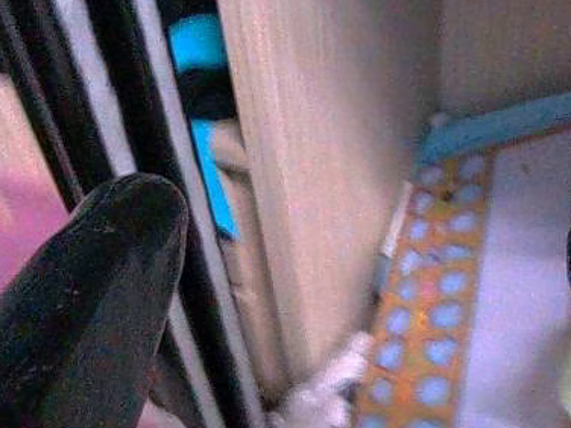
Give the depth of the wardrobe panel at (x=306, y=93) relative to the camera.
18.0 inches
From the camera's viewpoint, is the door rails at (x=79, y=47) closer in than the glossy printed box at (x=483, y=319)?
yes
Quick one: depth of the spot at (x=287, y=44)?
16.6 inches
Compute the depth of the spot at (x=129, y=72) in camera coordinates.
11.7 inches
Give me the depth of the spot at (x=318, y=236).
20.9 inches
I'd like the distance from the camera to the spot at (x=87, y=163).
12.0 inches
